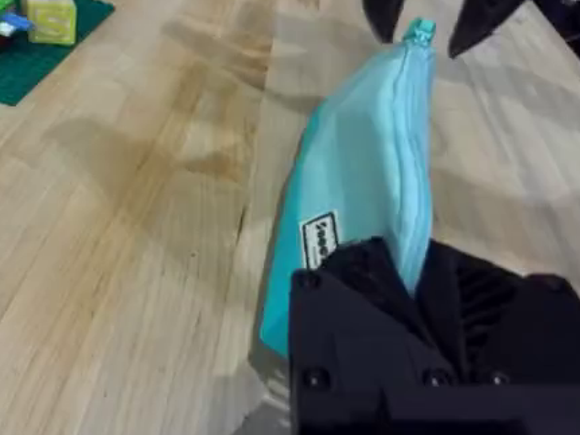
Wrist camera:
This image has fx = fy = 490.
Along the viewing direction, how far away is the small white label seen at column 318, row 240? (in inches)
8.9 inches
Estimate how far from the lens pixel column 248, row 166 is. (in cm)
32.0 centimetres
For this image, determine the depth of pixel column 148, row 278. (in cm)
23.8 centimetres
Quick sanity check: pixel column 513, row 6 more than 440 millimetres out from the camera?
nope
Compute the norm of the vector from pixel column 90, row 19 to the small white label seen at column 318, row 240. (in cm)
28.4 centimetres
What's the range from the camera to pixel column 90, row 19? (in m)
0.382 metres
